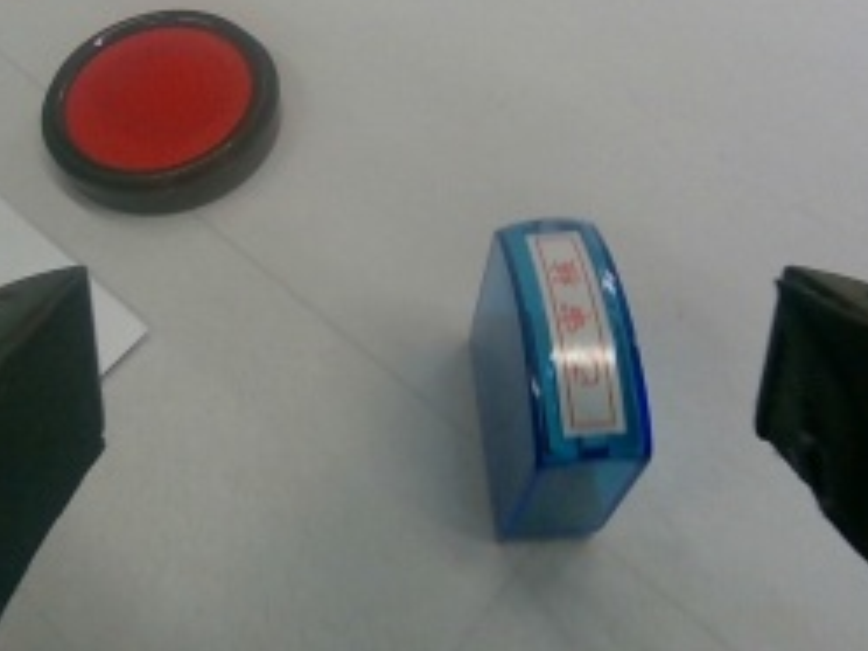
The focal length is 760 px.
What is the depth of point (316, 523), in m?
0.171
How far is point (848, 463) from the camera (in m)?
0.082
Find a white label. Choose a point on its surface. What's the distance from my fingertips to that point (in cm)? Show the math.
Where the fingertips would meet: pixel (419, 302), depth ~ 11.2 cm
White label: pixel (586, 351), depth ~ 12.7 cm
Forward = object depth - fingertip depth = 12.7 - 11.2 = 1.5 cm
Right of the fingertips ~ 2.9 cm
Down from the fingertips ~ 0.9 cm
Total distance = sqrt(forward**2 + right**2 + down**2) = sqrt(1.5**2 + 2.9**2 + 0.9**2) = 3.4 cm
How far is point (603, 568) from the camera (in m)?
0.164
